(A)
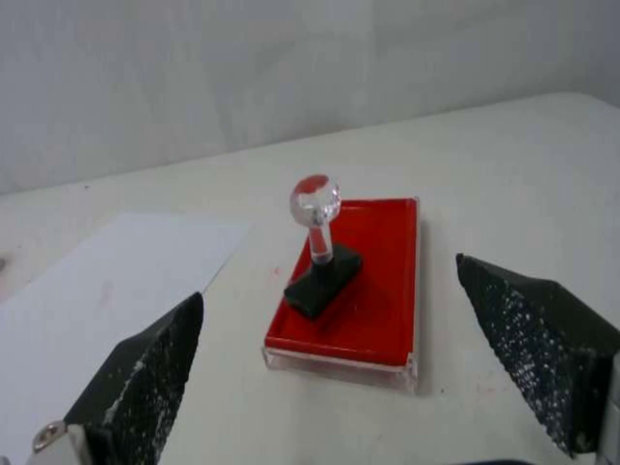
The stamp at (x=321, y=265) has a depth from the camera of 20.2 cm.
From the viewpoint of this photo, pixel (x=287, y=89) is 43.7 cm away.
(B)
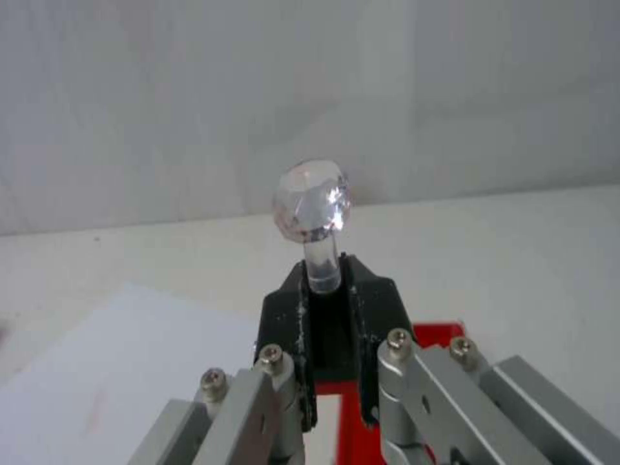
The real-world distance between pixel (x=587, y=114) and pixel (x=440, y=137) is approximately 14.8 cm.
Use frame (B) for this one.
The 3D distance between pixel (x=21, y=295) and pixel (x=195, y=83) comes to 29.3 cm.
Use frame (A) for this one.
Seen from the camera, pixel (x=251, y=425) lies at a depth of 17.0 cm.
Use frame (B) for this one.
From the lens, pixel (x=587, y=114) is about 33.0 cm away.
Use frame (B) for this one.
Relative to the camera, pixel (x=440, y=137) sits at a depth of 36.3 cm.
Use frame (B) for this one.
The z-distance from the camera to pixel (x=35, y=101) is 42.4 cm.
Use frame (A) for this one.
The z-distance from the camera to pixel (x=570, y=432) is 7.5 cm.
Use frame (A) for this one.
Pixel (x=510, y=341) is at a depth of 9.5 cm.
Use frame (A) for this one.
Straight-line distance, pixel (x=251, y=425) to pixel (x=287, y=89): 35.2 cm.
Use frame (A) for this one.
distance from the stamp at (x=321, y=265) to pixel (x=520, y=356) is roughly 12.4 cm
